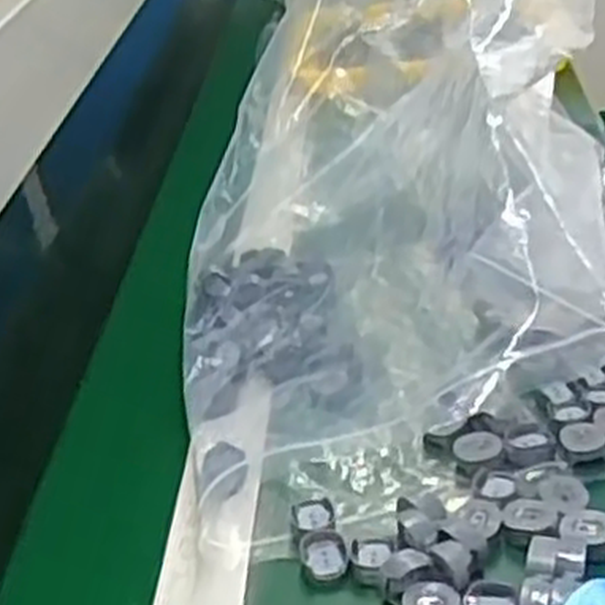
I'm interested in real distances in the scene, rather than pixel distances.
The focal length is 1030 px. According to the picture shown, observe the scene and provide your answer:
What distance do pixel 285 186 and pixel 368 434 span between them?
1.196 ft

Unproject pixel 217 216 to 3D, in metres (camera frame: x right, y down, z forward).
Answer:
(-0.067, -0.069, 0.820)

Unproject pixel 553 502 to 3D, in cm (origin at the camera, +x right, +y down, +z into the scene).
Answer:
(13.5, 10.8, 55.6)

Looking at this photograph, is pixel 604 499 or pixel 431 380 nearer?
pixel 604 499

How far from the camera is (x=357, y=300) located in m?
0.774

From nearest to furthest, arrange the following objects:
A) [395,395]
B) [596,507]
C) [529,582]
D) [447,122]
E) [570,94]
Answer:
[529,582] → [596,507] → [395,395] → [447,122] → [570,94]

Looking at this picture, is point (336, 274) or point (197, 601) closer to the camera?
point (197, 601)

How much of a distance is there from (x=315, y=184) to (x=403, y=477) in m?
0.352

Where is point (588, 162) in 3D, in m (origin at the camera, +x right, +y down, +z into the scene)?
(0.189, -0.093, 0.684)

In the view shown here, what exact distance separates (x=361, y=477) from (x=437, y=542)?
0.289 ft

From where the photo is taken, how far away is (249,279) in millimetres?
774

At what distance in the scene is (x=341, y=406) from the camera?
2.167ft

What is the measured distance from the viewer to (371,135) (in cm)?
85.7

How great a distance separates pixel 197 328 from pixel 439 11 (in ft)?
1.055

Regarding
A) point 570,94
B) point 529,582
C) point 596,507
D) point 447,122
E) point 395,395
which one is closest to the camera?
point 529,582

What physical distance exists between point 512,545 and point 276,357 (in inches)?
8.00

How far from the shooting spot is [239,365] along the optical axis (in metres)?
0.676

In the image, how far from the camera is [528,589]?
1.661 feet

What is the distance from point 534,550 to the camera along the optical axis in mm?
524

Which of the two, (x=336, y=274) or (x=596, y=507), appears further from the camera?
(x=336, y=274)

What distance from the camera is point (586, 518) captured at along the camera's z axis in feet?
1.775

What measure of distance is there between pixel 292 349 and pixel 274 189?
0.941 feet

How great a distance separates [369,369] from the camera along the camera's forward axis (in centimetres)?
68.4
